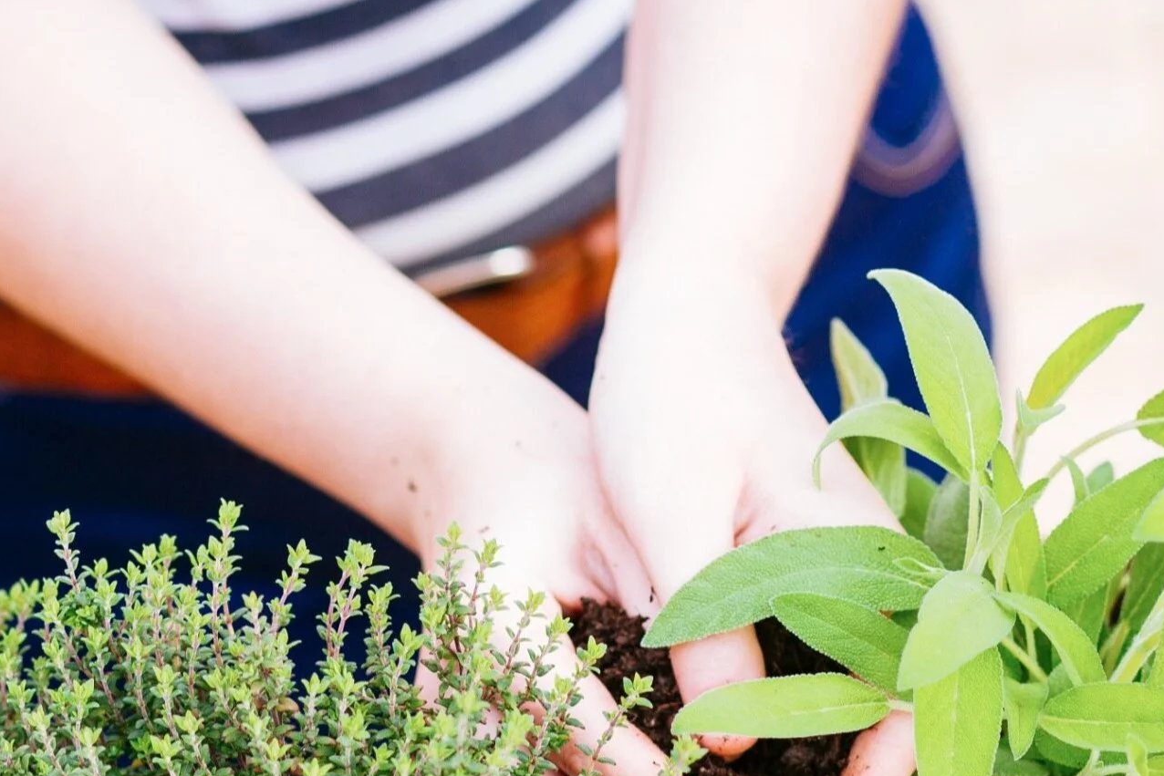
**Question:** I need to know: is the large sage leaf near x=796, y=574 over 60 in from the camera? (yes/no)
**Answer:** No

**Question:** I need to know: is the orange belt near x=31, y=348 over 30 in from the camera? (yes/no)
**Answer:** Yes

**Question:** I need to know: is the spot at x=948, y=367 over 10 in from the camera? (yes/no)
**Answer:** Yes

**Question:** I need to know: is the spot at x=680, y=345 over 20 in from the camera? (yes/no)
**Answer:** Yes

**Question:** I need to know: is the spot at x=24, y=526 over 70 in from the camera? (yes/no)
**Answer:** No

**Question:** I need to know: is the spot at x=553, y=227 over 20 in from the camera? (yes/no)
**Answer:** Yes

